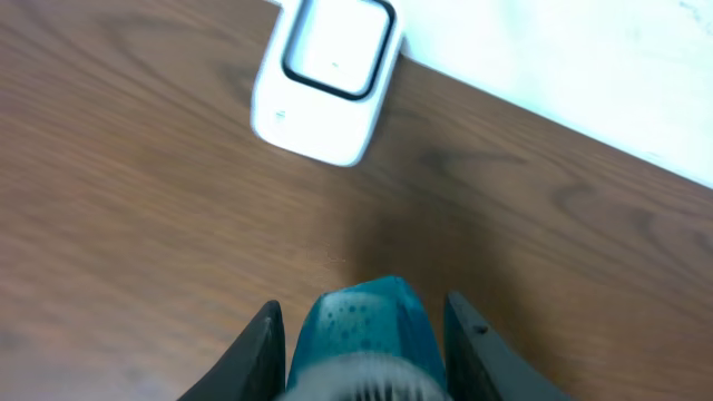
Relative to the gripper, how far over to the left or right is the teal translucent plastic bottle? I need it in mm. 4mm to the right
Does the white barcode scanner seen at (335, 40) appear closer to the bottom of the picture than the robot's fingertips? no
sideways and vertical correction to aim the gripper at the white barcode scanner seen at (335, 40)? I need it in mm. 14mm to the left and 67mm up
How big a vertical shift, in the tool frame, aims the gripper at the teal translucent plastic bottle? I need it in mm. 15mm up
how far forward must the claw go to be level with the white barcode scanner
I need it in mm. 209mm
